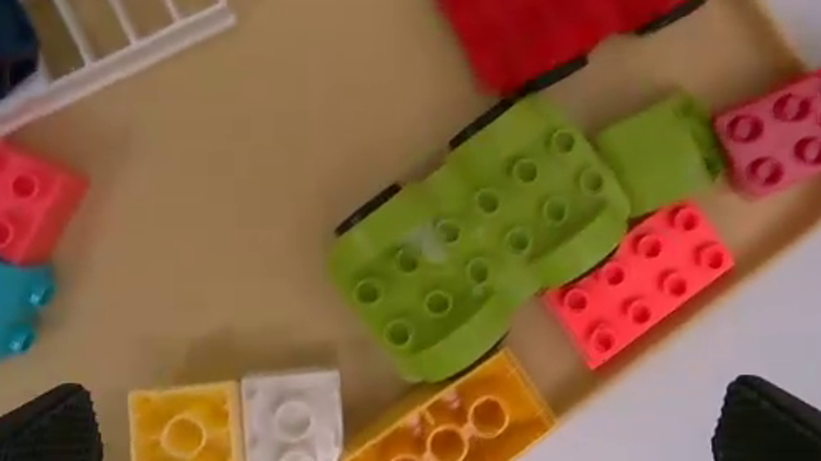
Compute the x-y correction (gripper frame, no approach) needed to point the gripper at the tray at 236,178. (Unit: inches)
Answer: In the gripper frame, pointing the fingers straight at the tray at 236,178 calls for a shift of 2.4 inches left and 1.0 inches down.
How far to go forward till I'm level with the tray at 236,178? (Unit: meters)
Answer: The tray at 236,178 is 0.135 meters ahead.
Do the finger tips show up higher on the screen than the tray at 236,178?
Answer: No.
